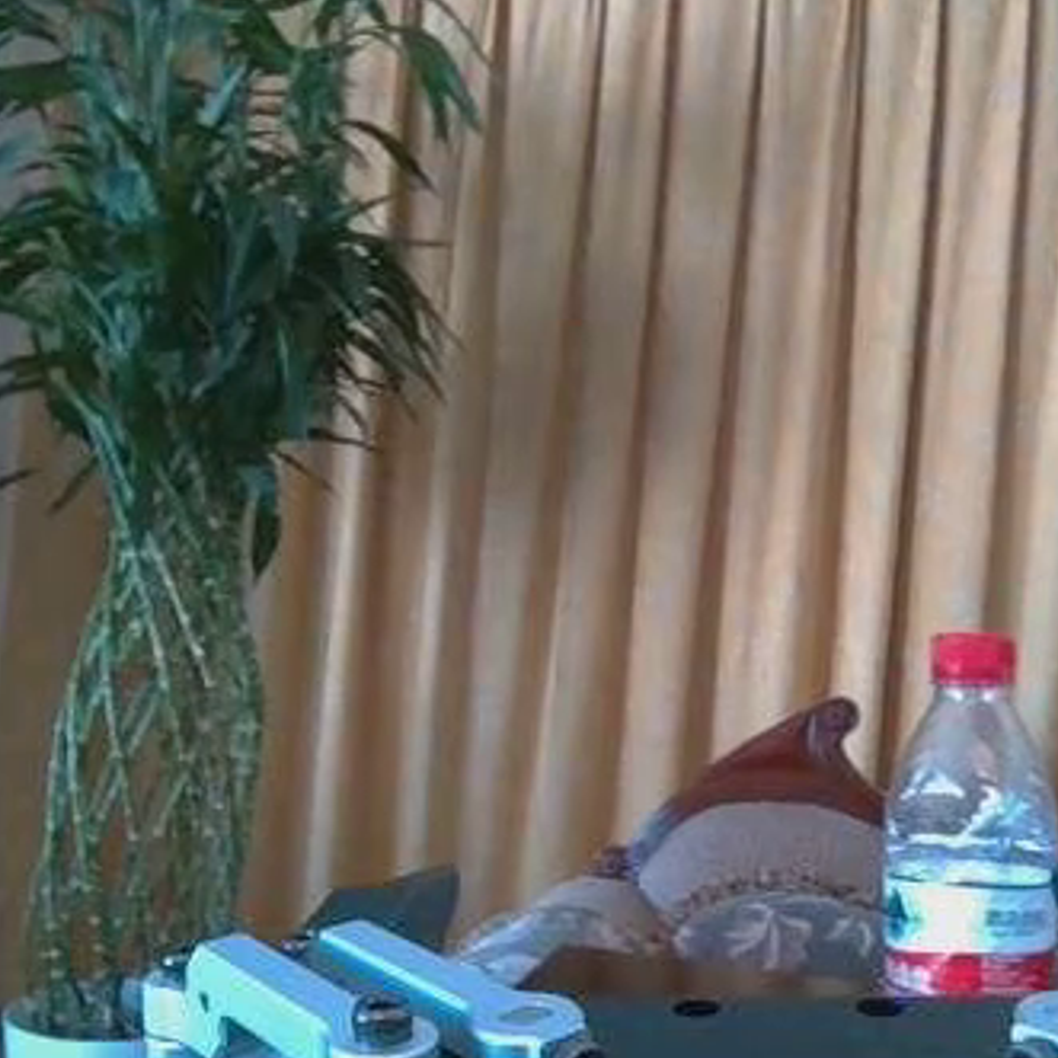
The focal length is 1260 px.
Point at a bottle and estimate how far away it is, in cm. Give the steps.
Location: (976, 851)
Opposite edges: (886, 818), (1056, 818)
Size in pixels = 1056 - 886 = 170 px
True size: about 6.3 cm
Distance = focal length * true size / size in pixels = 1260 * 6.3 / 170 = 46.7 cm
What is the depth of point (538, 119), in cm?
253.9
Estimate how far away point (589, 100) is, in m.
2.52
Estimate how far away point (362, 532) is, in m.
2.56
